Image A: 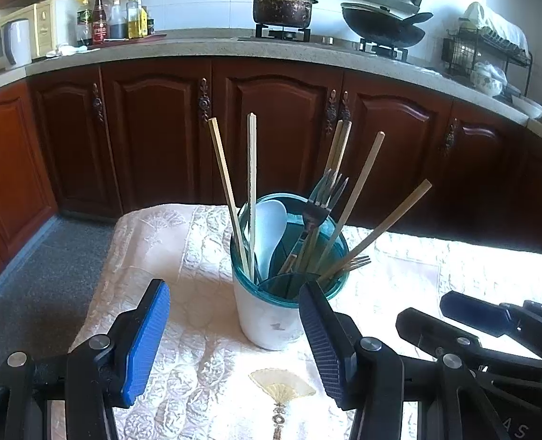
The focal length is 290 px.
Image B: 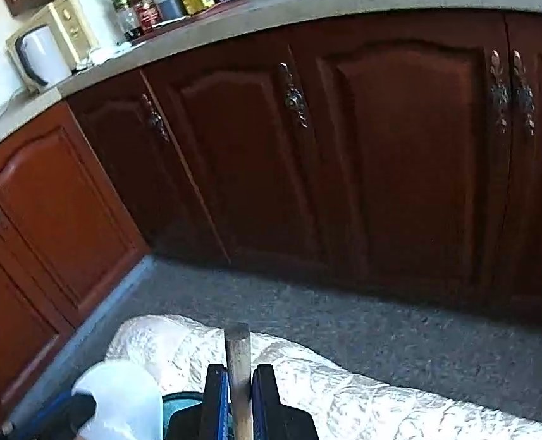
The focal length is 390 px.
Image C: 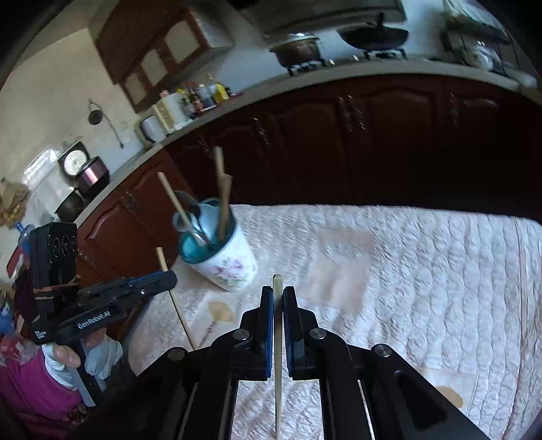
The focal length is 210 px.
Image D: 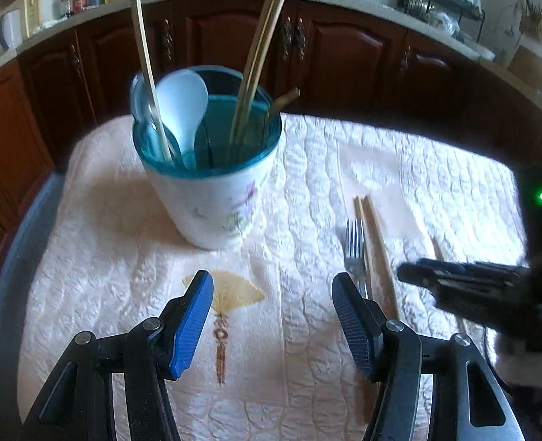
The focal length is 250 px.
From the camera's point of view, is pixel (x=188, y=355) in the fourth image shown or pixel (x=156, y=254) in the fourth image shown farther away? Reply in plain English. Pixel (x=156, y=254) in the fourth image shown is further.
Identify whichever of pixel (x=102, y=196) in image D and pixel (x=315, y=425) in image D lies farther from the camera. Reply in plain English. That would be pixel (x=102, y=196) in image D.
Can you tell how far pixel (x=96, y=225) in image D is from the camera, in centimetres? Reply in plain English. I'd estimate 22.9 cm.
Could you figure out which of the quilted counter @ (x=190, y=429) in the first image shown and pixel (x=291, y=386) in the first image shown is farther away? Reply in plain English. Pixel (x=291, y=386) in the first image shown, I'd say.
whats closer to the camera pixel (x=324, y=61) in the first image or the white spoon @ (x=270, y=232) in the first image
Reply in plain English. The white spoon @ (x=270, y=232) in the first image is the nearer one.
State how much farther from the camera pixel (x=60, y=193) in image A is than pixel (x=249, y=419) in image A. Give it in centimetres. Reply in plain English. Estimated 83.8 cm.
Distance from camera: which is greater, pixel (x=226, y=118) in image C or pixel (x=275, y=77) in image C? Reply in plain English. My answer is pixel (x=275, y=77) in image C.
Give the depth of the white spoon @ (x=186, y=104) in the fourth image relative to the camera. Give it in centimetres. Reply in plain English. Roughly 20.0 cm.
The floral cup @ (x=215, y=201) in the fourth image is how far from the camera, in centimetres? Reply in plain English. Depth: 17.4 cm.
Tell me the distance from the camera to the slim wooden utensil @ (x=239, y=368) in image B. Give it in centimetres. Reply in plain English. I'd estimate 11.0 cm.
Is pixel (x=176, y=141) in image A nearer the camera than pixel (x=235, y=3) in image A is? yes
